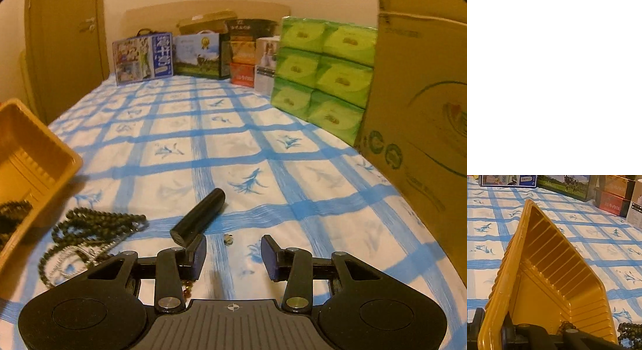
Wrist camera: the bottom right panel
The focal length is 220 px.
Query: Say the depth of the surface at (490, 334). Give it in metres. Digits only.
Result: 0.095
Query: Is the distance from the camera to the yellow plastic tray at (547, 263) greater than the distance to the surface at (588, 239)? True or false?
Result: false
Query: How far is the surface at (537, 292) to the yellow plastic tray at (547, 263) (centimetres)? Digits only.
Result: 5.9
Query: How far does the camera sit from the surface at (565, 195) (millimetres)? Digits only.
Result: 1032
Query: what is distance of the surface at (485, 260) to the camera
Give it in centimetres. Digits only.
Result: 43.9
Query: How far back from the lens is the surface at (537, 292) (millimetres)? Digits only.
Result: 317
